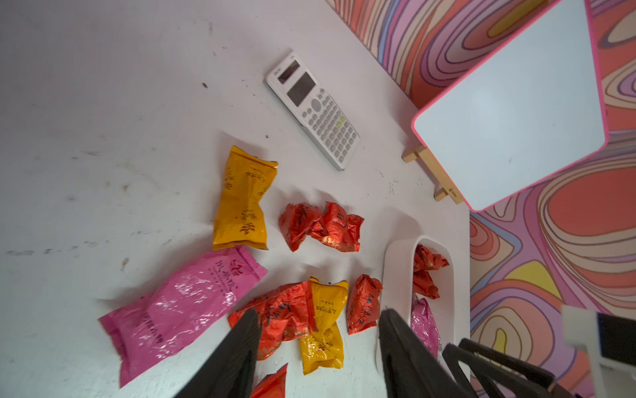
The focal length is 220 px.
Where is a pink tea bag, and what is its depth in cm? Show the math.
Position in the image: (151, 328)
Edge pixels: (164, 282), (198, 336)
Span in pixels = sqrt((198 - 164)**2 + (336 - 282)**2) = 64 px
Real span ~ 5.4 cm
Distance = focal length * real span / span in pixels = 220 * 5.4 / 64 = 18.6 cm
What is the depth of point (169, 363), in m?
0.207
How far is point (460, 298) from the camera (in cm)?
59.8
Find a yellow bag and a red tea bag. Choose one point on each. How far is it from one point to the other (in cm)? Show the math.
Yellow bag: pixel (250, 173), depth ~ 23.0 cm
Red tea bag: pixel (363, 307), depth ~ 32.5 cm
Offset in the image plane ~ 22.1 cm
Depth offset = 32.5 - 23.0 = 9.5 cm
Distance = sqrt(offset in the image plane**2 + depth offset**2) = sqrt(22.1**2 + 9.5**2) = 24.1 cm
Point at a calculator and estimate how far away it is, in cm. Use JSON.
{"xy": [294, 85], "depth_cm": 32.2}
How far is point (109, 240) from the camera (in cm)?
19.2
